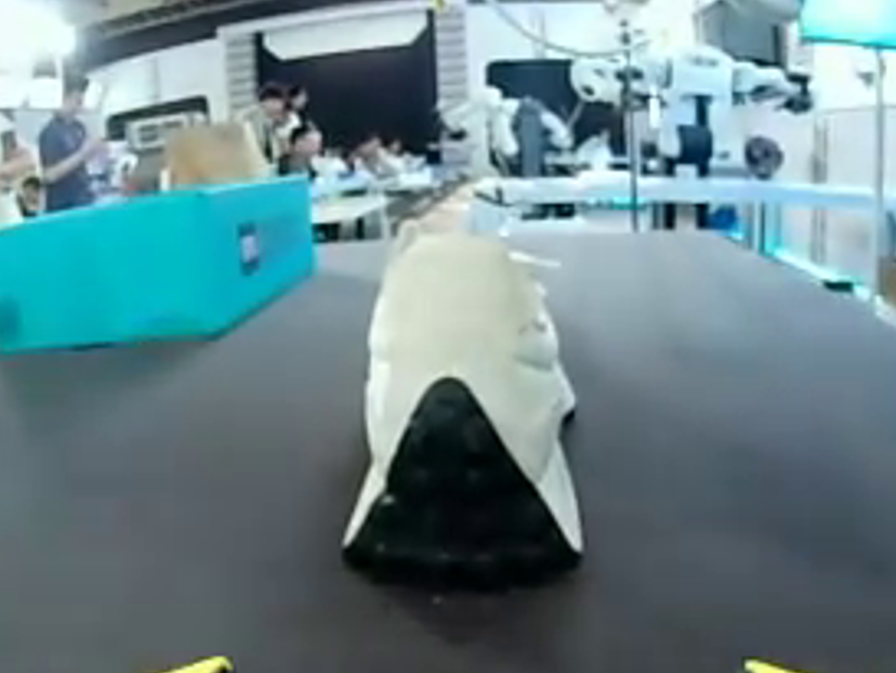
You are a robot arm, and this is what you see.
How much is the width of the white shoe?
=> 71 mm
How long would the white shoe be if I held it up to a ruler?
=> 122 mm
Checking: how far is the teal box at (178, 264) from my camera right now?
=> 597 mm
